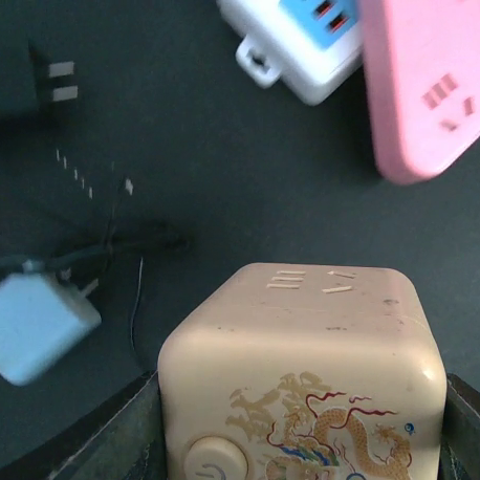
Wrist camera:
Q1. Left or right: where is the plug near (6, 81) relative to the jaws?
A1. left

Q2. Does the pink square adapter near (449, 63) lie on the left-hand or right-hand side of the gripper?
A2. right

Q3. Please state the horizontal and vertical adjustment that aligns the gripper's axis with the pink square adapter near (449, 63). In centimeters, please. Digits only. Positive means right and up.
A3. (7, 7)

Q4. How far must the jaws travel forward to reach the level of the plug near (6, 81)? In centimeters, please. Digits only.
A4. 14

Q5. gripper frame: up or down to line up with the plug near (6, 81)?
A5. up

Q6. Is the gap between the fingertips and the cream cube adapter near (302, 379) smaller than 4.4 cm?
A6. yes

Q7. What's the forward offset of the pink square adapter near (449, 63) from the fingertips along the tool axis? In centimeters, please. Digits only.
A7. 13

